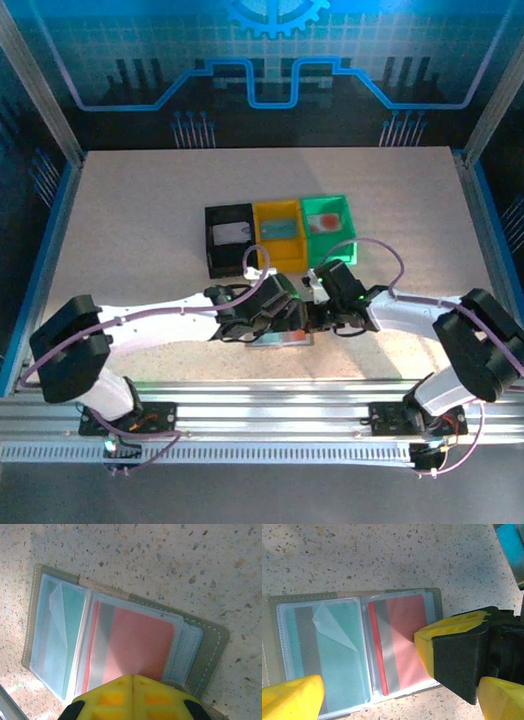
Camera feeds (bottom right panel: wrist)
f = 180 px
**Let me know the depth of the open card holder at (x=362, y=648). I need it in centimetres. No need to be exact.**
Looks like 15 cm.

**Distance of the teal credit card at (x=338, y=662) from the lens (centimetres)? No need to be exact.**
It's 14 cm away.

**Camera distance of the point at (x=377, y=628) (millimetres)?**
Around 153 mm.

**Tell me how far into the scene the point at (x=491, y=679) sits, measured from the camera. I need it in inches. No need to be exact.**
I'd say 3 in.

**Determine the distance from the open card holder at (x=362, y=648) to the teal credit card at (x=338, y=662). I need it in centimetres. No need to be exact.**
~2 cm

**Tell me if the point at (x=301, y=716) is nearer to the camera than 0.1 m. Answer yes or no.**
Yes

